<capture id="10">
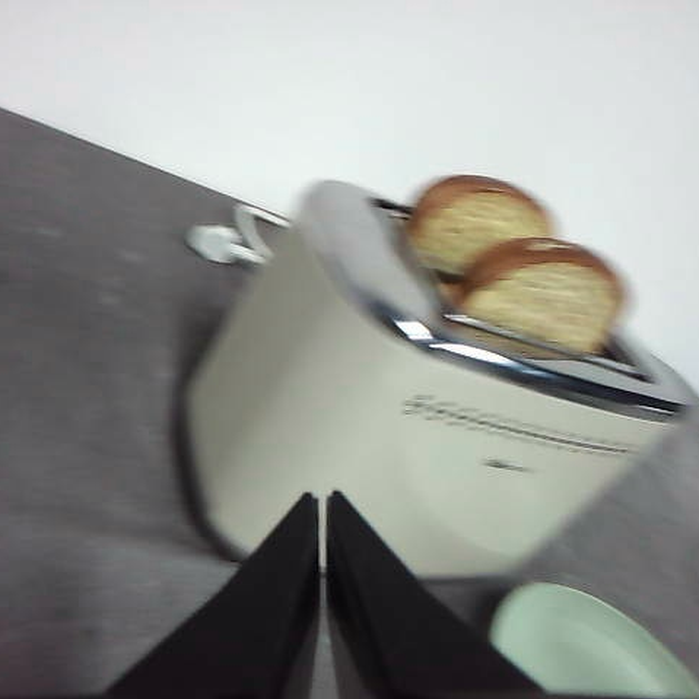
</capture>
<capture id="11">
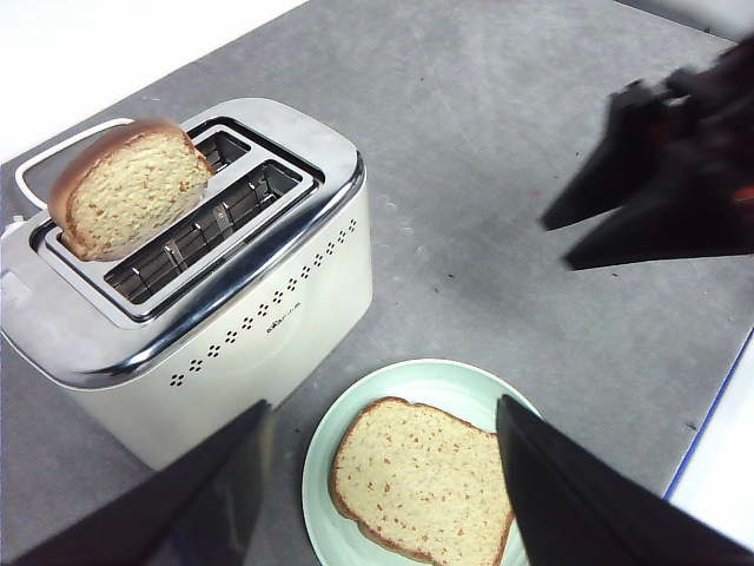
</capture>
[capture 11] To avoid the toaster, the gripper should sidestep right.
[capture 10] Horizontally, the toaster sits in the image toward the right.
